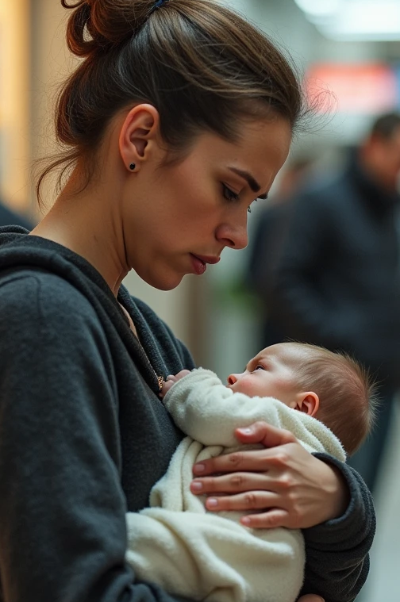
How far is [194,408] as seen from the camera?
111 cm

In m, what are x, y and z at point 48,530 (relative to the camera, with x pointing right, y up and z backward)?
(-0.13, -0.20, -0.87)

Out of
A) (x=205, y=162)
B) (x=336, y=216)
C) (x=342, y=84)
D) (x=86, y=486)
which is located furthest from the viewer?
(x=342, y=84)

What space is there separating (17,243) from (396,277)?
3.20m

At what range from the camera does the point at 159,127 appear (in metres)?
1.05

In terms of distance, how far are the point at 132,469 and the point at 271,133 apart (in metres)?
0.39

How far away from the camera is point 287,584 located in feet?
3.49

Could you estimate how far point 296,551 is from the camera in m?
1.08

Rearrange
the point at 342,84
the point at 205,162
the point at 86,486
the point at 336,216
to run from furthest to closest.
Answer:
1. the point at 342,84
2. the point at 336,216
3. the point at 205,162
4. the point at 86,486

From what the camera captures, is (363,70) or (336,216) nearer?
(336,216)

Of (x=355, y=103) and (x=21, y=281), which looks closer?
(x=21, y=281)

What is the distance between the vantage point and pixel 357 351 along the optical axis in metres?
3.87

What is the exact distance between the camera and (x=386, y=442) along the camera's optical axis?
4061 mm

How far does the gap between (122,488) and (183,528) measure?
0.27 feet

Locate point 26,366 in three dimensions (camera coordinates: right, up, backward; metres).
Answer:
(-0.16, -0.06, -0.90)

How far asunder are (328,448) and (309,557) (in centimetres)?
15

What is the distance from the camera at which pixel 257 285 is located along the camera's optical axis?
6.26m

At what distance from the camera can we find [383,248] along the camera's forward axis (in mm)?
4045

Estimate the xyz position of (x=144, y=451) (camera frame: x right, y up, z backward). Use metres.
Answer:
(-0.06, -0.16, -1.03)

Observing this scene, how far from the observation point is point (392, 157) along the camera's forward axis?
4131 millimetres

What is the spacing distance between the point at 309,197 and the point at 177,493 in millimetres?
3082

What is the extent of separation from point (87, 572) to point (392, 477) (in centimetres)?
615
